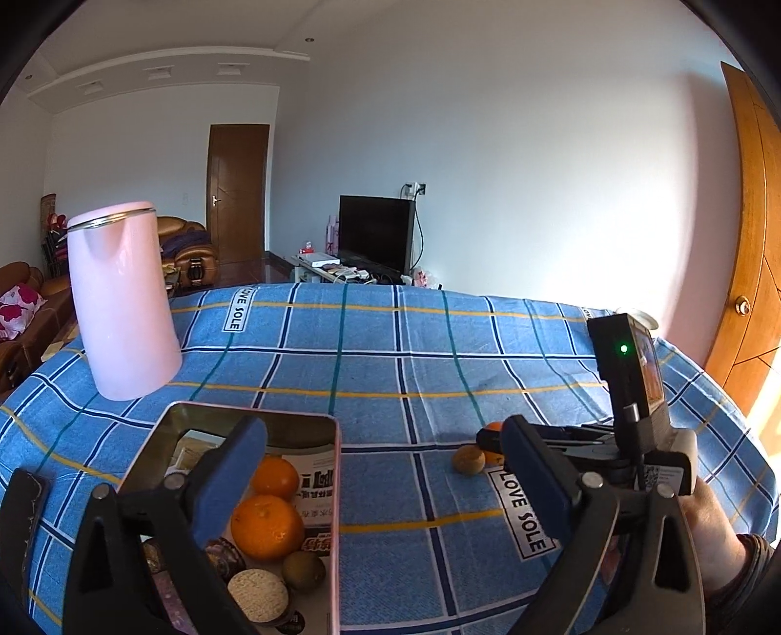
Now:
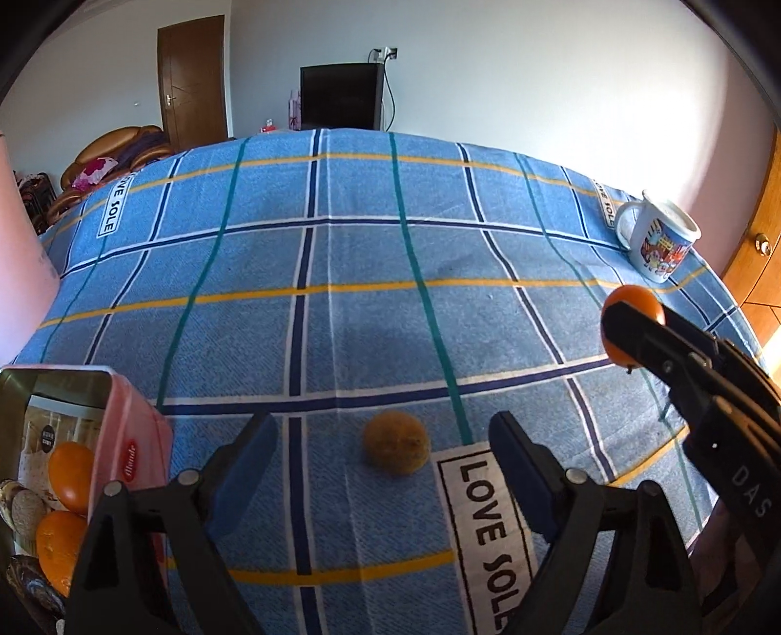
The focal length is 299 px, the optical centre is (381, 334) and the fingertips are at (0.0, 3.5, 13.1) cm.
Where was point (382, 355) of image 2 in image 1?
[456, 427]
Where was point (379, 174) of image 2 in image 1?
[438, 324]
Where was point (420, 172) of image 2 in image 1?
[463, 322]
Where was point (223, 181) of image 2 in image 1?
[335, 316]
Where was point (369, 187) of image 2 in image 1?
[433, 333]
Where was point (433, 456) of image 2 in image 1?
[485, 470]
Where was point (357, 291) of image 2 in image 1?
[436, 397]
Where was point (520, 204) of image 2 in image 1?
[527, 338]
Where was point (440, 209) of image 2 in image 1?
[476, 347]
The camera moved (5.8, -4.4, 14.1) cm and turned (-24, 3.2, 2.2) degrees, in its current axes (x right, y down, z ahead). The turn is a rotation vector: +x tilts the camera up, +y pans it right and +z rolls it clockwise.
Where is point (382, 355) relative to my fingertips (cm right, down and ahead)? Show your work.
In image 1: (456, 427)
Lens distortion: too large to triangulate
Depth: about 15.5 cm
Right of the camera = (x - centre x) * depth / focal length = (382 - 381) * 15.5 / 299 = 0.1 cm
Down from the camera = (y - centre y) * depth / focal length = (355 - 334) * 15.5 / 299 = 1.1 cm
Offset = (right, down, depth) - fingertips = (0.1, 1.1, 15.5) - (0.0, 3.5, 13.1) = (0.1, -2.4, 2.4) cm
Between the fingers? no
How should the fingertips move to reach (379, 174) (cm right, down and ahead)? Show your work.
In image 1: (438, 324)
Lens distortion: noticeable, but triangulation still works here
Corrected for the turn = (438, 324) rotated by (24, -3.2, -2.2) degrees = (423, 187)
Parallax in x = 423 - 379 = 44 px
Pixels from centre = 423 - 381 = 42 px
Depth = (focal length * move right - pixels from centre * move ahead) / parallax = (299 * 5.8 - 42 * 14.1) / 44 = (1734.2 - 592.2) / 44 = 1142 / 44 = 26.0 cm
Right of the camera: about -0.3 cm
Down from the camera: about -15.5 cm
Offset = (right, down, depth) - fingertips = (-0.3, -15.5, 26.0) - (0.0, 3.5, 13.1) = (-0.3, -19.0, 12.9) cm
Between the fingers? no
